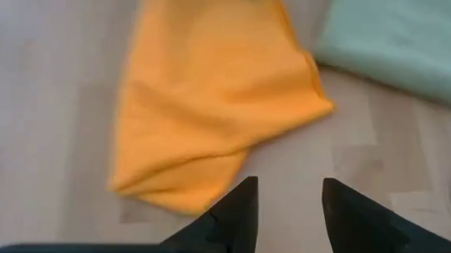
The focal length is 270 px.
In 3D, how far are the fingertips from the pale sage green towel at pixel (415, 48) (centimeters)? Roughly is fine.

About 28 cm.

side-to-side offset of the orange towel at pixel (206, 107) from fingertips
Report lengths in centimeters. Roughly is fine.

Left by 6 cm.

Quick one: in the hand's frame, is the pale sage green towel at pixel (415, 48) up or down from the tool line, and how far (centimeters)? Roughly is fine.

Up by 5 cm.

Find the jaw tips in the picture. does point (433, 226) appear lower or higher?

Lower.

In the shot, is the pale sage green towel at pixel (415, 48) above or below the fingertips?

Above.

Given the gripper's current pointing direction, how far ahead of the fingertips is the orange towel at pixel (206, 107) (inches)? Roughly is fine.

About 6 in.

